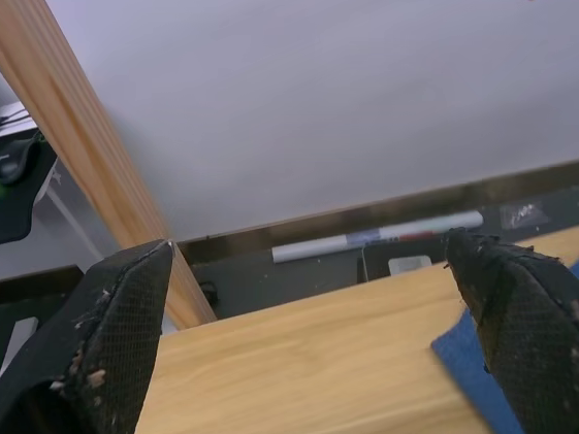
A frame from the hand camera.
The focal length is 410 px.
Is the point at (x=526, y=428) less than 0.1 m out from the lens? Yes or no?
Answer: Yes
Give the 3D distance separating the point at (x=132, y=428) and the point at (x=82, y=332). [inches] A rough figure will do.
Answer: 1 in
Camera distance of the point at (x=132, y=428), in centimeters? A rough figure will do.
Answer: 7 cm
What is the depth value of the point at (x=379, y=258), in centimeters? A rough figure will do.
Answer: 107 cm
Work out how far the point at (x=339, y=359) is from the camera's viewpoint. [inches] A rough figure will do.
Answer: 12 in
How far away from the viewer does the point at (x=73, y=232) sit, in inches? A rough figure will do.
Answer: 33 in
